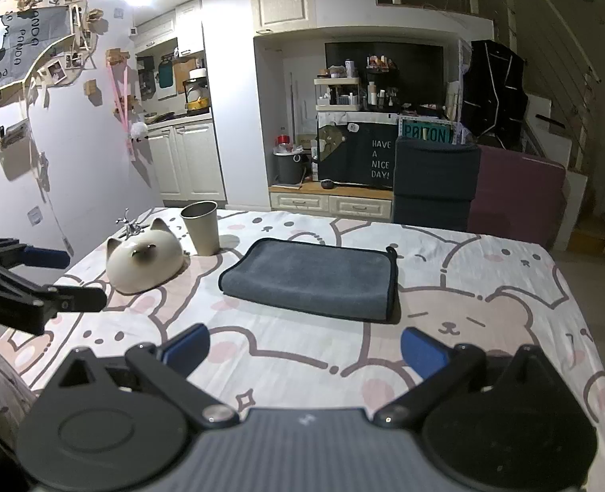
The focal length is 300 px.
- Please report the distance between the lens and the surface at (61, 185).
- Roughly 81.4 cm
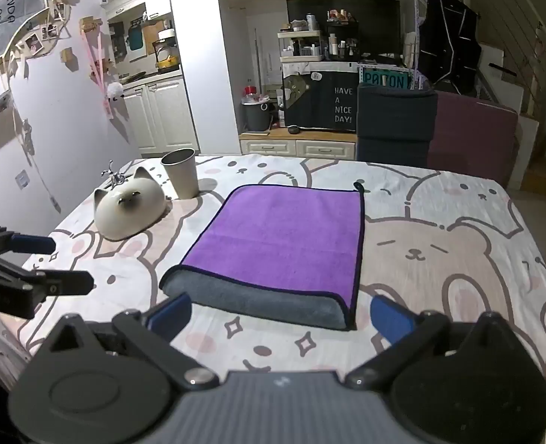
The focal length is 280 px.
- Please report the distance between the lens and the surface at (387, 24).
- Roughly 174.3 cm
